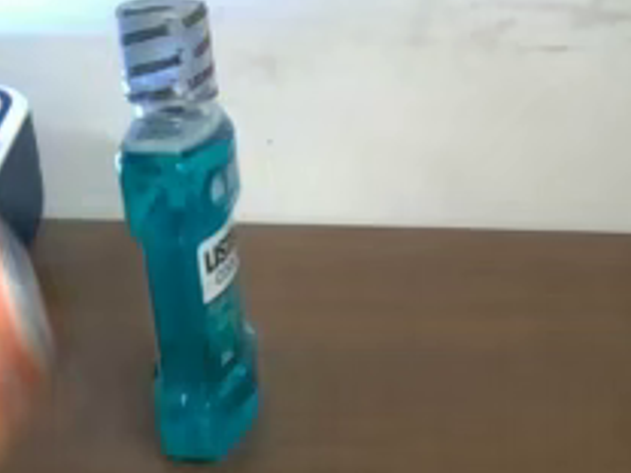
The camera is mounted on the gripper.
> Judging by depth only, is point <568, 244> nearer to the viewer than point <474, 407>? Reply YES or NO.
NO
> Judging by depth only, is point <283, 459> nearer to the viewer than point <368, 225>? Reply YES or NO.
YES
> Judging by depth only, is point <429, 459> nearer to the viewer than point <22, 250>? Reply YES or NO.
YES
